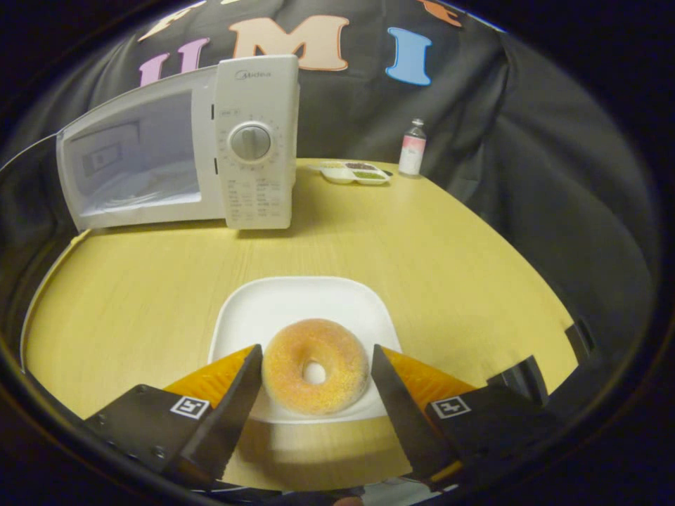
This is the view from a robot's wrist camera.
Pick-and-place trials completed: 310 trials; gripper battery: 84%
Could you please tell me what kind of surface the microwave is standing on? A light wooden table
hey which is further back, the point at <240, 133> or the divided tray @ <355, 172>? divided tray @ <355, 172>
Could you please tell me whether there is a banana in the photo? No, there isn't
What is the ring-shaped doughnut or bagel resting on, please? A white plate
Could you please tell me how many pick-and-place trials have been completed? 310 trials have been completed.
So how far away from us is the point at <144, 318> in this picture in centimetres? 15.3
